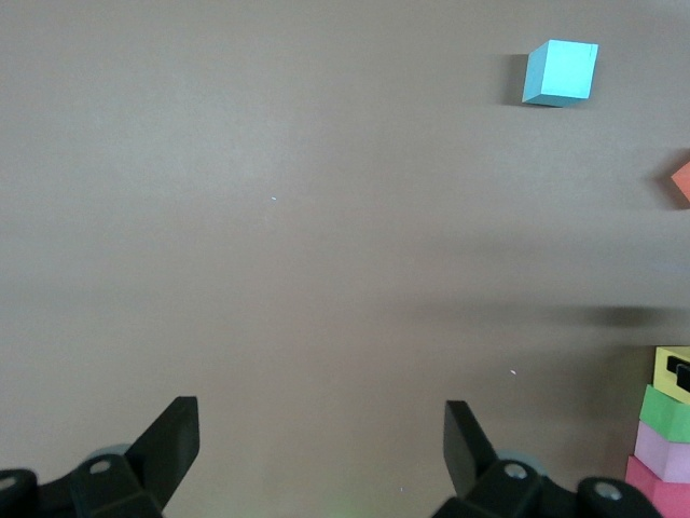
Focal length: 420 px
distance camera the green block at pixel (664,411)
23.5 inches
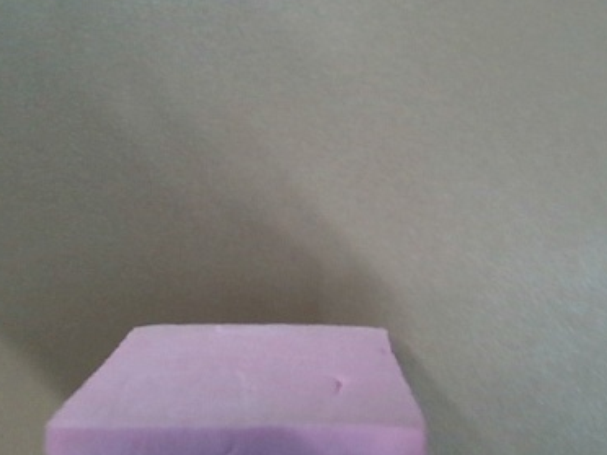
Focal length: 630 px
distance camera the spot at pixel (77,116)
7.2 inches
